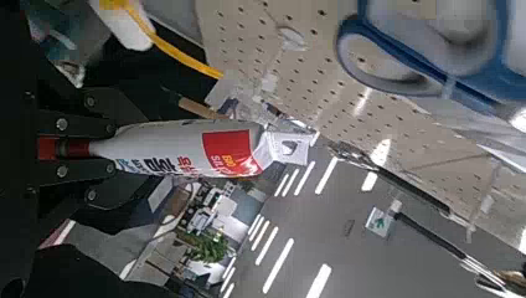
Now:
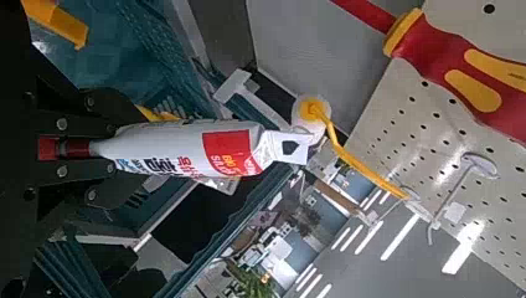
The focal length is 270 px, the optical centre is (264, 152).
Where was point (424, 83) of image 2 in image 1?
out of view
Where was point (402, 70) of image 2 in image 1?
out of view
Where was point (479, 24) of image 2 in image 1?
out of view
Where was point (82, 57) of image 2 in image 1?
out of view
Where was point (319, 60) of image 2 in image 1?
out of view
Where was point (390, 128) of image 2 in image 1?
[228, 28]
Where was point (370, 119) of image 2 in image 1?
[211, 24]
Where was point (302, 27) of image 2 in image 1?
out of view
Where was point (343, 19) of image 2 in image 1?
out of view
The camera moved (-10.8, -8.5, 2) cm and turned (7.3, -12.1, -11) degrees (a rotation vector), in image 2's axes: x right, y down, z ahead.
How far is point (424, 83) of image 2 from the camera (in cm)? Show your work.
Same point in image 1: out of view, so can't triangulate
Estimated depth ≈ 26.1 cm
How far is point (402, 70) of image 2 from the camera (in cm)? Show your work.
Same point in image 1: out of view, so can't triangulate
Estimated depth ≈ 26.5 cm
